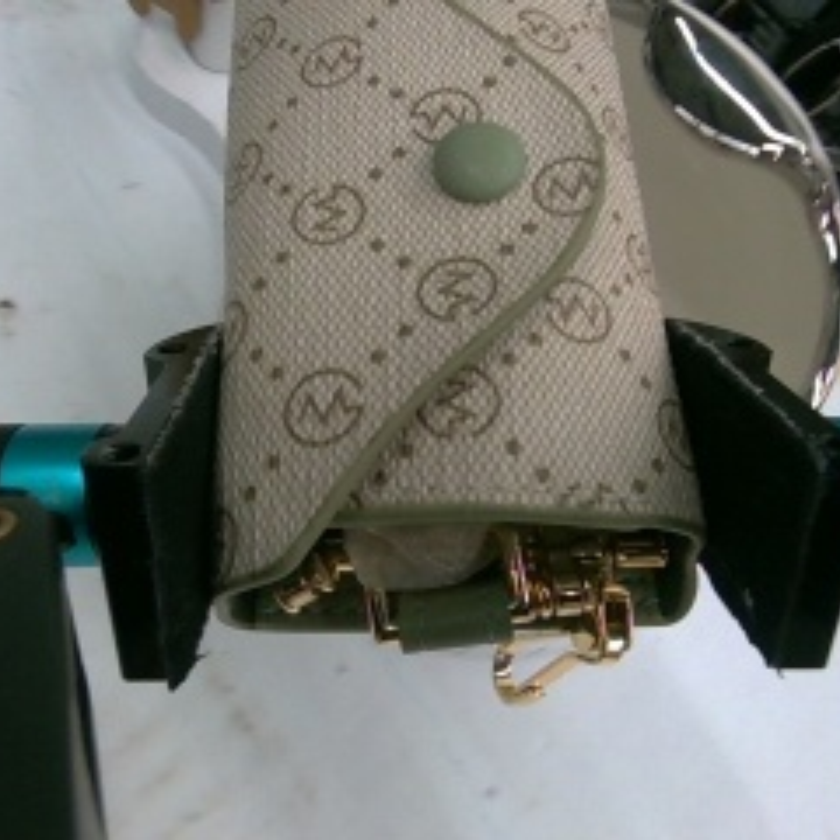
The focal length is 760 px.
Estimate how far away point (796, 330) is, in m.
0.144
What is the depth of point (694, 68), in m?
0.146
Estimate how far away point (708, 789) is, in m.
0.208
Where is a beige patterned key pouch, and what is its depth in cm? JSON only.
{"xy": [456, 484], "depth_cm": 8.3}
